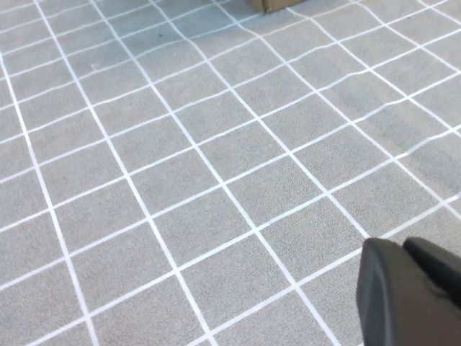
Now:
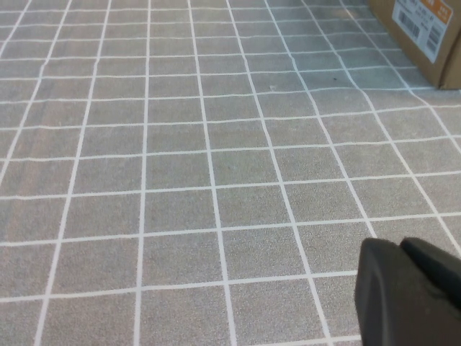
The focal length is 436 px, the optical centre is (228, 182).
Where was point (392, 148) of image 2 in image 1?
[233, 95]
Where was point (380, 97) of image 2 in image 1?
[210, 42]
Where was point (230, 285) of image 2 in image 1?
[92, 318]
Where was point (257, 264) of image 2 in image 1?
[118, 281]
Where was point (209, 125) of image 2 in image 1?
[31, 134]
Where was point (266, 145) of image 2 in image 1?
[101, 136]
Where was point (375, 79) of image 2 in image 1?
[201, 22]
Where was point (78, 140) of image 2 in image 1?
out of view
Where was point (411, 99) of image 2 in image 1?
[241, 34]
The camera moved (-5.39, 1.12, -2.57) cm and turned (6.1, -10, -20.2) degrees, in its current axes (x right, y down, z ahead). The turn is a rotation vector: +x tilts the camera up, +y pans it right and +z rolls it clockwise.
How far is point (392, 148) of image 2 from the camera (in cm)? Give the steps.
Same point in image 1: (233, 95)
Lens distortion: small
With the camera's turn undone = (233, 95) rotated by (-6.1, 10, 20.2) degrees = (330, 161)
Disparity in x = 330 - 392 = -62 px
Pixels from centre = 330 - 228 = 102 px
Depth = (focal length * move right - pixels from centre * move ahead) / disparity = (436 * (-5.39) - 102 * (-2.57)) / (-62) = (-2350.04 - (-262.14)) / (-62) = -2087.9 / (-62) = 33.7 cm
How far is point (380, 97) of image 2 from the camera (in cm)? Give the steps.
Same point in image 1: (210, 42)
Lens distortion: small
With the camera's turn undone = (210, 42) rotated by (-6.1, 10, 20.2) degrees = (326, 105)
Disparity in x = 326 - 380 = -54 px
Pixels from centre = 326 - 228 = 98 px
Depth = (focal length * move right - pixels from centre * move ahead) / disparity = (436 * (-5.39) - 98 * (-2.57)) / (-54) = (-2350.04 - (-251.86)) / (-54) = -2098.18 / (-54) = 38.9 cm
